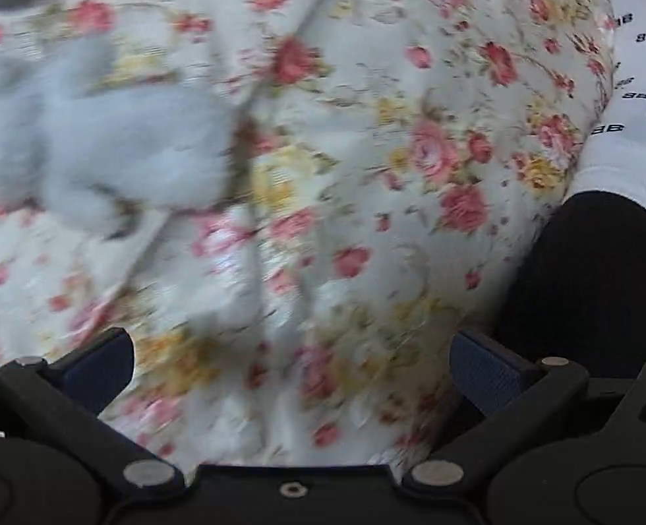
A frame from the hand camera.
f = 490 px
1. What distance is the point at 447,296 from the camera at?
22.1 cm.
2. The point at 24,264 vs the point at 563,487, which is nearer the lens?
The point at 563,487 is the nearer one.
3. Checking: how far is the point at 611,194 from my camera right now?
Depth: 21.7 cm.
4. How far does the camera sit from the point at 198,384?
19.3 cm from the camera.
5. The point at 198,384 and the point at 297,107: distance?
It's about 12.3 cm.
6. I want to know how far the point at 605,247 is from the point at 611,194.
approx 3.0 cm
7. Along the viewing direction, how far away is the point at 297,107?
Approximately 20.3 cm.
